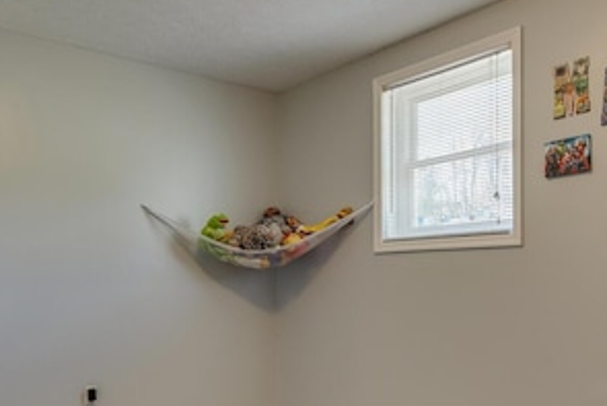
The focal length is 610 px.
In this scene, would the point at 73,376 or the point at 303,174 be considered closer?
the point at 73,376

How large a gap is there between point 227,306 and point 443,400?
1713 mm

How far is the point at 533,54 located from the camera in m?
3.02

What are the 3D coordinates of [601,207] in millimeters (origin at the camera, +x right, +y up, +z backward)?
(1309, -27, -2677)

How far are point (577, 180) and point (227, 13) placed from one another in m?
1.96

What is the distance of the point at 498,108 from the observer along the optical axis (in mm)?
3228

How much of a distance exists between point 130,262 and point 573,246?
8.52ft

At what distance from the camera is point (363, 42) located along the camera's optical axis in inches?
149

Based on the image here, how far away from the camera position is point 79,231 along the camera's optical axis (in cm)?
372

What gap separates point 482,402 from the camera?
3047 millimetres

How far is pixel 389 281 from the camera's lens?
3666mm

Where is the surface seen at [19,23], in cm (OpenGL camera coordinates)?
(-155, 96, -355)

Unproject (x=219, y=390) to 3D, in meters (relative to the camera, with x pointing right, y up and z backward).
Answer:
(-0.59, -1.32, -4.18)

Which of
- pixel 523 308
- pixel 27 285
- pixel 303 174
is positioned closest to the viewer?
pixel 523 308

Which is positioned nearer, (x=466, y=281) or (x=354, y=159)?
(x=466, y=281)

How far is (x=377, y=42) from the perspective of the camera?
149 inches

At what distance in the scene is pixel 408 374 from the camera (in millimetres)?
3472

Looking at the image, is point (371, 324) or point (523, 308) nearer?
point (523, 308)

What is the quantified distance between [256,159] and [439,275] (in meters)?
1.80

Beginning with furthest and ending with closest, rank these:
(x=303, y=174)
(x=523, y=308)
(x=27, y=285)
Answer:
1. (x=303, y=174)
2. (x=27, y=285)
3. (x=523, y=308)

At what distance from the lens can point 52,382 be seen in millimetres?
3507

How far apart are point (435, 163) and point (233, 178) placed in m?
1.53

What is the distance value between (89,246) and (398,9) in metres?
2.23
